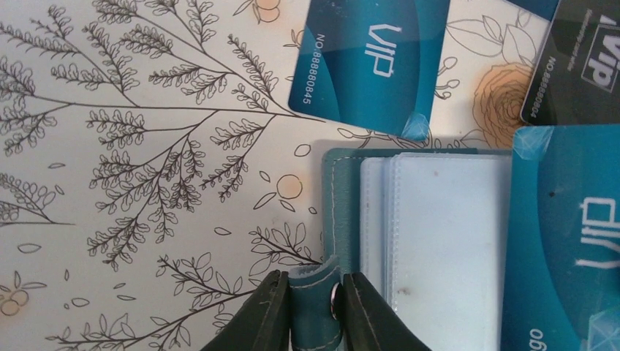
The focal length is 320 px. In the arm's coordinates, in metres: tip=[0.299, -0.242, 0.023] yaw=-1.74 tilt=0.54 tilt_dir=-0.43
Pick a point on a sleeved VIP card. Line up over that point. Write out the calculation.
Sleeved VIP card: pixel (573, 95)
Where the gripper would land: (317, 289)
Gap right in the image ≈ 0.108 m
Gap up in the image ≈ 0.068 m
Image right, in the arm's axes = (cos(yaw), sin(yaw)) = (cos(-1.74), sin(-1.74)) = (-0.168, -0.986)
Image up, in the arm's axes = (-sin(yaw), cos(yaw)) = (0.986, -0.168)
Move = gap right × image right + gap up × image up = 0.108 × (-0.168, -0.986) + 0.068 × (0.986, -0.168) = (0.049, -0.118) m
New position = tip + move = (0.299, -0.242) + (0.049, -0.118) = (0.348, -0.360) m
Distance to move = √(0.049² + (-0.118)²) = 0.128 m
Already lined up (within 0.02 m)? 0.128 ≥ 0.02, so no
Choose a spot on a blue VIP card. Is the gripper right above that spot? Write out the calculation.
Blue VIP card: pixel (365, 80)
Where the gripper would land: (317, 289)
Gap right in the image ≈ 0.021 m
Gap up in the image ≈ 0.072 m
Image right, in the arm's axes = (cos(yaw), sin(yaw)) = (cos(-1.74), sin(-1.74)) = (-0.168, -0.986)
Image up, in the arm's axes = (-sin(yaw), cos(yaw)) = (0.986, -0.168)
Move = gap right × image right + gap up × image up = 0.021 × (-0.168, -0.986) + 0.072 × (0.986, -0.168) = (0.067, -0.033) m
New position = tip + move = (0.299, -0.242) + (0.067, -0.033) = (0.366, -0.275) m
Distance to move = √(0.067² + (-0.033)²) = 0.075 m
Lined up (within 0.02 m)? 0.075 ≥ 0.02, so no
